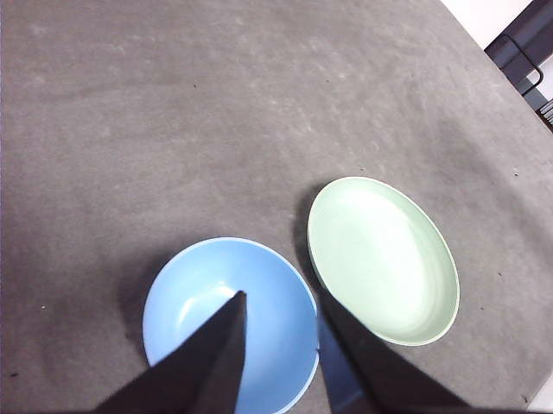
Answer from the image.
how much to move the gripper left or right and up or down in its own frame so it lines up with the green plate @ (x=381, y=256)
Right 112 mm, then down 140 mm
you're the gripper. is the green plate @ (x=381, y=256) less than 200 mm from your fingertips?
No
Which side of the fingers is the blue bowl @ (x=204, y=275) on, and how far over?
Left 67 mm
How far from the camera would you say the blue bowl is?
~330 mm
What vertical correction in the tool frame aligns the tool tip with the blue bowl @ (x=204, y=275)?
Down 98 mm
